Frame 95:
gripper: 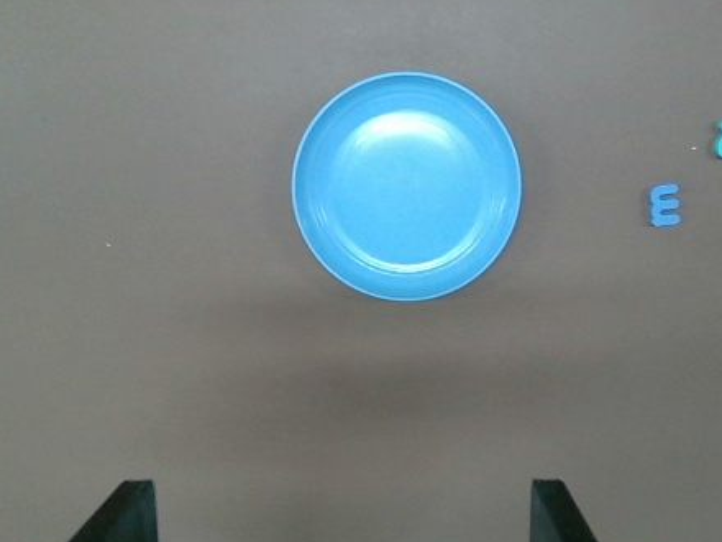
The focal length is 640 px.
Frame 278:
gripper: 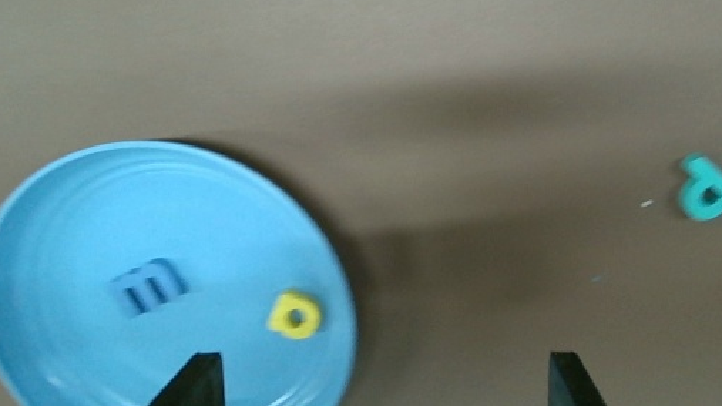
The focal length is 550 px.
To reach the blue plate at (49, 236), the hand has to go left.
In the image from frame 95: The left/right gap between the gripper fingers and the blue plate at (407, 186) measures 3 cm right.
